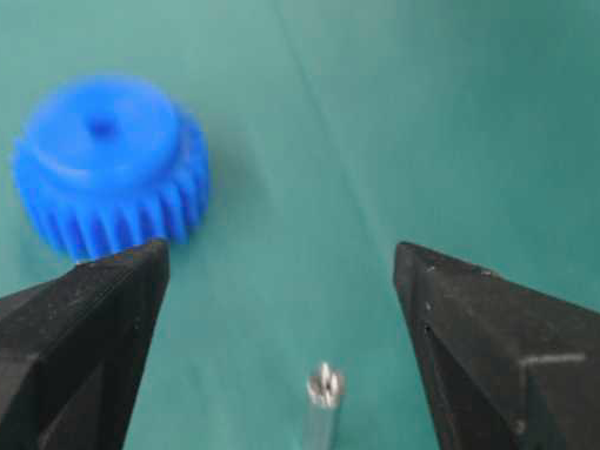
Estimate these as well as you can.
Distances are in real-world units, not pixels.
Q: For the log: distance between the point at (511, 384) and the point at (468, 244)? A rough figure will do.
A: roughly 23 cm
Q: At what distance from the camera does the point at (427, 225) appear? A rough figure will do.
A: I'd estimate 33 cm.
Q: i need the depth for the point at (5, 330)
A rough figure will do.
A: Estimated at 10 cm.
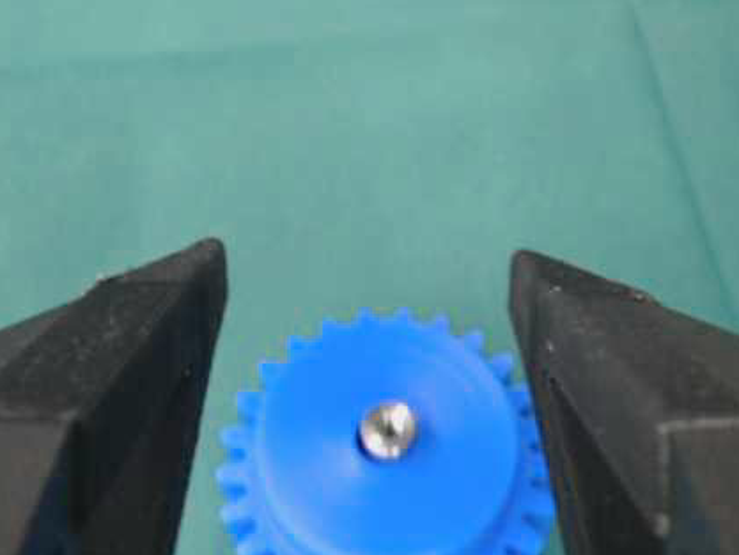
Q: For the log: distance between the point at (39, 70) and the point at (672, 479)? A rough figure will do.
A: roughly 32 cm
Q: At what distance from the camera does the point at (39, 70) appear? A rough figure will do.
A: I'd estimate 37 cm.
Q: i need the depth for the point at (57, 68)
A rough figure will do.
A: Estimated at 37 cm.
